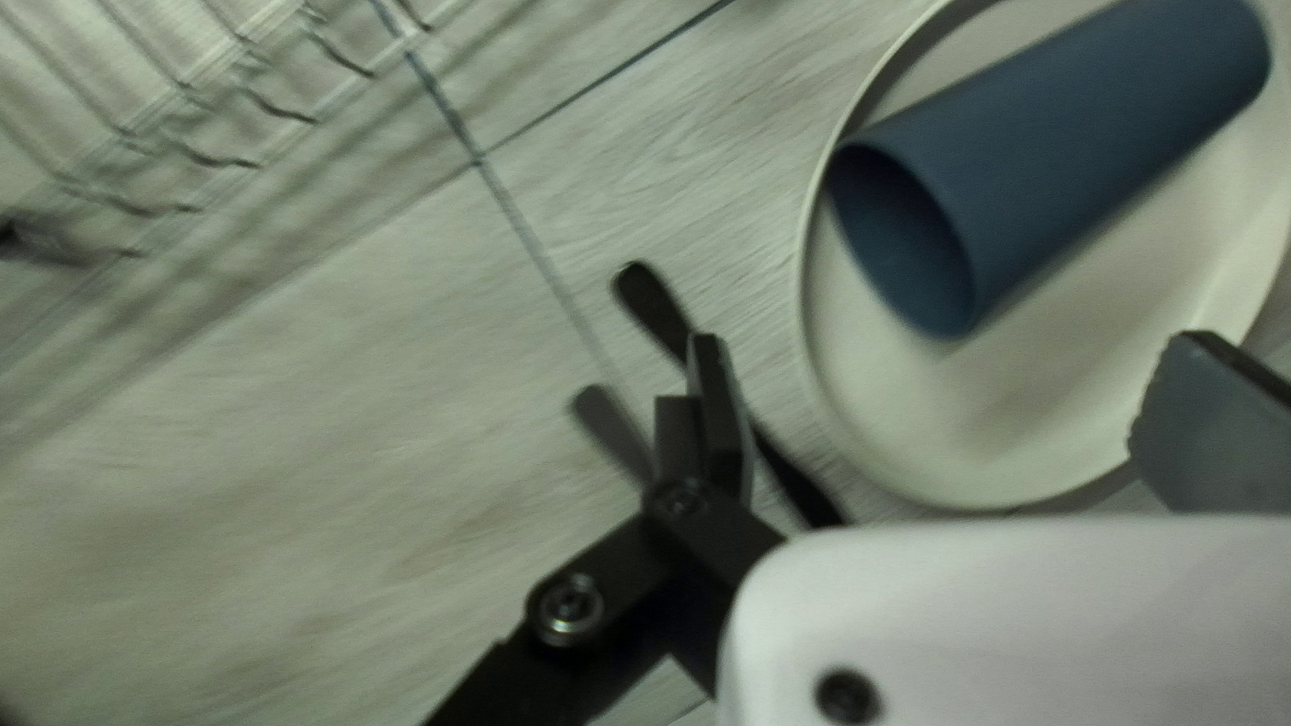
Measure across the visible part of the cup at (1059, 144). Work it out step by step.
Real span ≈ 7.7 cm
Edges: (994, 64), (1113, 210)
Span in the image = √((1113 - 994)² + (210 - 64)²) = 188 px
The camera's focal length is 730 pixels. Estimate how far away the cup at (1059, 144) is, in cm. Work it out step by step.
Distance = focal length × real span / span in the image = 730 × 7.7 / 188 = 29.9 cm
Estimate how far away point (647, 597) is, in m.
0.102
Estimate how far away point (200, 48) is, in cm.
26.5
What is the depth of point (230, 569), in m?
0.329
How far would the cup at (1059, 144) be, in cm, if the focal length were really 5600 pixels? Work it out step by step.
Distance = focal length × real span / span in the image = 5600 × 7.7 / 188 = 229.4 cm
